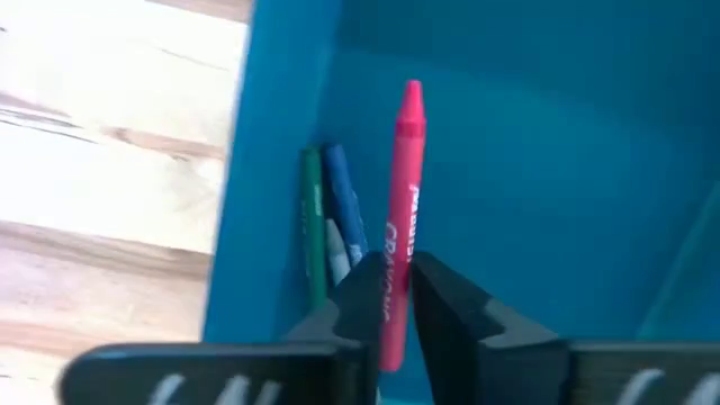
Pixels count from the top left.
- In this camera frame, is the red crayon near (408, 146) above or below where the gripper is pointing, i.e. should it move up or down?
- Up
